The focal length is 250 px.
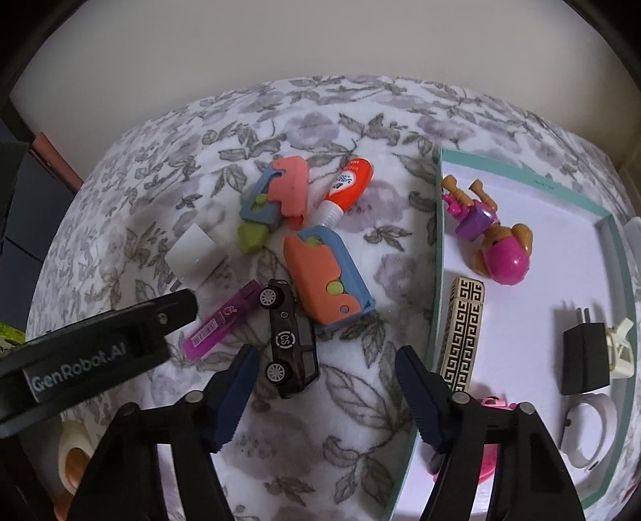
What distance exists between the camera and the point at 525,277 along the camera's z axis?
0.144m

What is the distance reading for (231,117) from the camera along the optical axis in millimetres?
300

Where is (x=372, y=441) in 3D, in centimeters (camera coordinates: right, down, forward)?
(3.0, 10.0, 13.0)

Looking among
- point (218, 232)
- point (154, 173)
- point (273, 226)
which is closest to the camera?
point (273, 226)

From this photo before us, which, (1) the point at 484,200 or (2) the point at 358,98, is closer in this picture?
(1) the point at 484,200

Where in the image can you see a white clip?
[621, 349]

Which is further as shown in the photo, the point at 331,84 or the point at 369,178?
the point at 331,84

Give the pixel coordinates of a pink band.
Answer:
[491, 405]

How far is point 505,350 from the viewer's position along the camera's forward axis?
0.427 ft

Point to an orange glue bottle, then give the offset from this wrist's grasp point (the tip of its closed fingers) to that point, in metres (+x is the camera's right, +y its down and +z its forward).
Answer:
(347, 188), offset (0.016, -0.108, 0.050)

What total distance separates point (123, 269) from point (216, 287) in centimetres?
15.7

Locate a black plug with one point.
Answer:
(585,357)

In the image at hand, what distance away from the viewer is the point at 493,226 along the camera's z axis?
134 millimetres

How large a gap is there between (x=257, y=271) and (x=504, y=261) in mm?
175

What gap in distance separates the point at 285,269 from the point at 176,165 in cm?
25.7

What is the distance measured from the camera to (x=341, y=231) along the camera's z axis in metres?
0.187

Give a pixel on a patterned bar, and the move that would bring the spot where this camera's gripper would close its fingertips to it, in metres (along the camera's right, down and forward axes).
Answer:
(461, 329), offset (0.080, -0.008, 0.000)

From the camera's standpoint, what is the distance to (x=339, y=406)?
0.465 ft

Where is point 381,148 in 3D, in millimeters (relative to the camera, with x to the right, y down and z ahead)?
(57, -133, 215)

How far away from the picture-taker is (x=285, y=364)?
126 mm

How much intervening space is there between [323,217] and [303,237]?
0.023m

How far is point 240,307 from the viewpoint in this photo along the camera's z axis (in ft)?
0.546

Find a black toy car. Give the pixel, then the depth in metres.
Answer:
(289, 337), 0.134 metres
